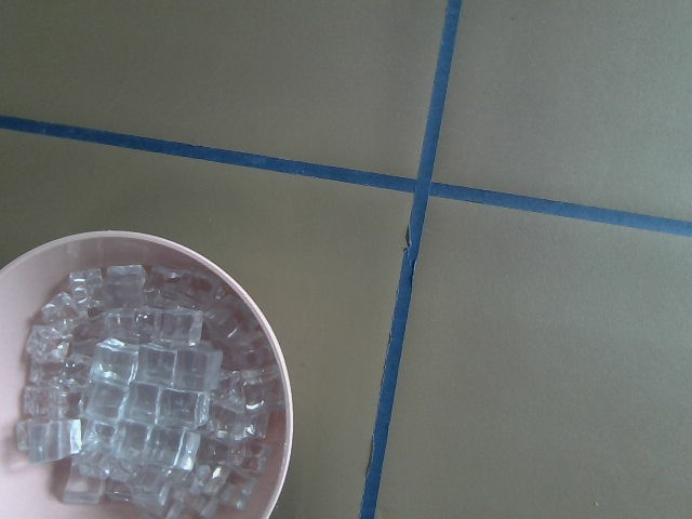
Query: So how far away from us is pixel (521, 425) in this picture in mm?
Result: 348 mm.
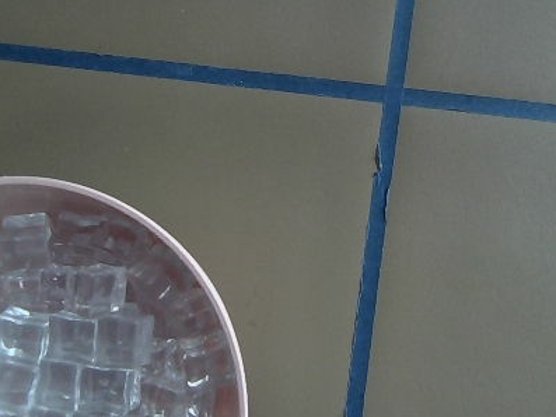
Query: So how far away from us is pixel (443, 175) in this picture in mm?
Result: 364 mm.
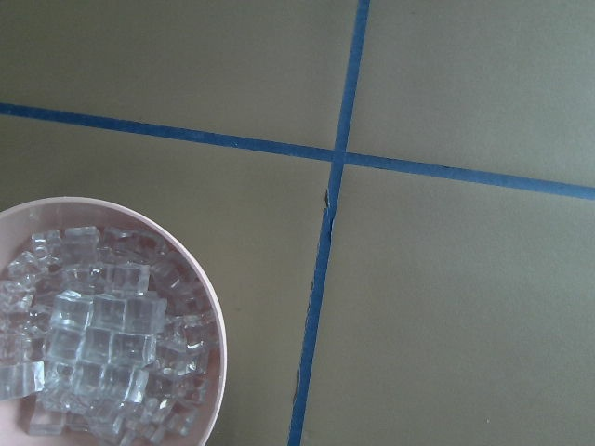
Query: So how far away from us is pixel (214, 322) in this picture in mm?
Result: 296 mm.
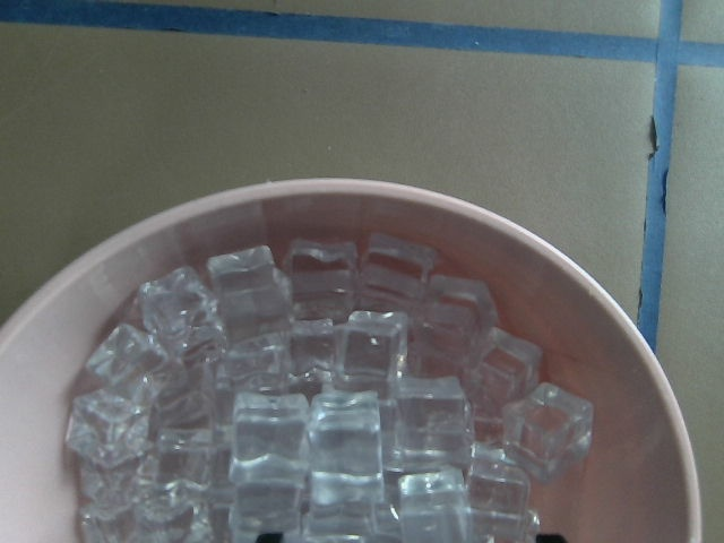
Query: So how far away from us is pixel (655, 43) in this picture in mm?
Result: 231 mm.
